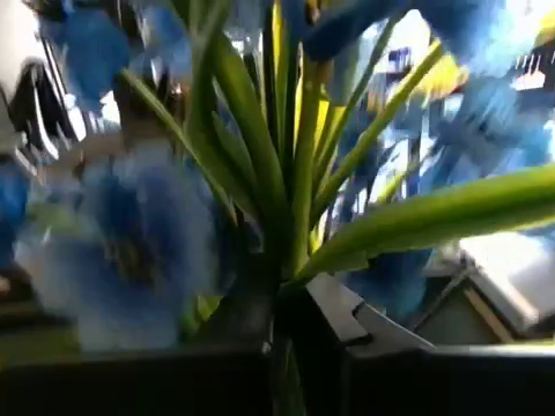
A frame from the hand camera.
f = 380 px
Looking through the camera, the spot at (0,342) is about 0.450m away.
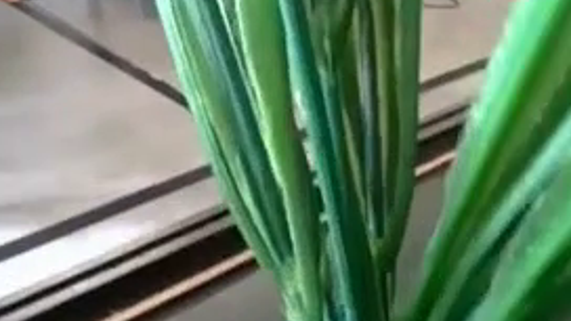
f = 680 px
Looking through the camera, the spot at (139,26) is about 3.355m away.
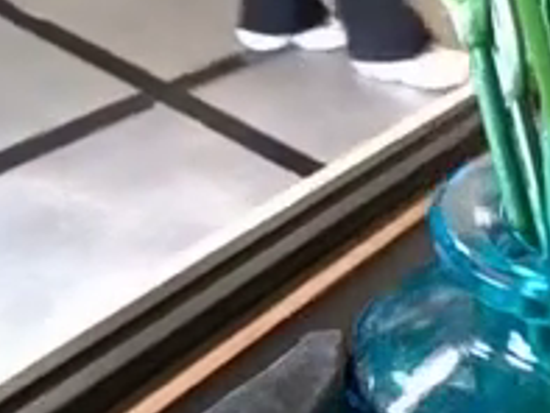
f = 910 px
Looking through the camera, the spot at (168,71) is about 2.326m away.
